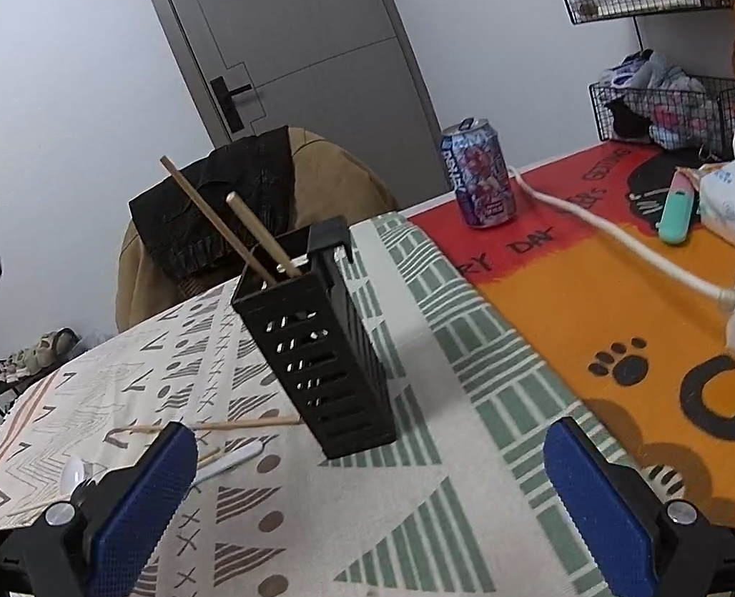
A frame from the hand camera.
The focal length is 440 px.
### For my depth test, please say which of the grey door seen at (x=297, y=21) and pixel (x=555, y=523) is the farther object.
The grey door seen at (x=297, y=21)

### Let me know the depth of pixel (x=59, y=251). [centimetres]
159.5 centimetres

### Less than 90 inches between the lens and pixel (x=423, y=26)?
Yes

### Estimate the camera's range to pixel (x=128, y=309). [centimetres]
69.3 centimetres

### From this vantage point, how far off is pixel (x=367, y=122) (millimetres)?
1712 millimetres

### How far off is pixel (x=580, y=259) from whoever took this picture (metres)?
0.359 metres

